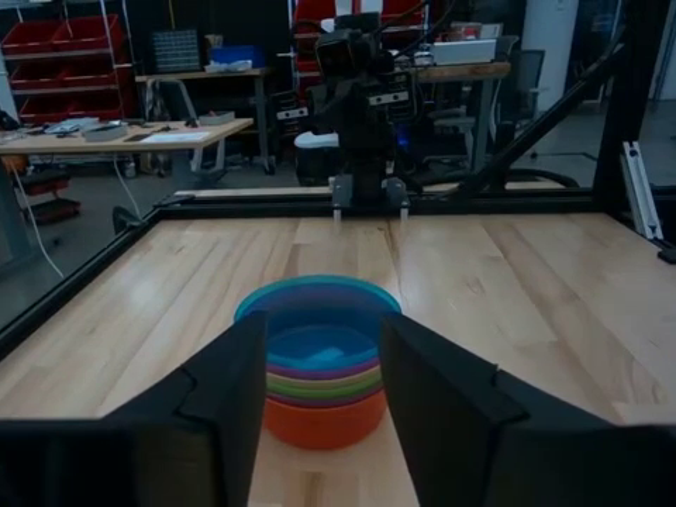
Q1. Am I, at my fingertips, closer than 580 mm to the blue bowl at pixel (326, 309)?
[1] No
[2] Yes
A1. [2]

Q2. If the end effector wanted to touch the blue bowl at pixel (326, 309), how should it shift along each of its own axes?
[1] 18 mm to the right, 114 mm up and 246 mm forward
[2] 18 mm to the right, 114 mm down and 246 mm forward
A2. [2]

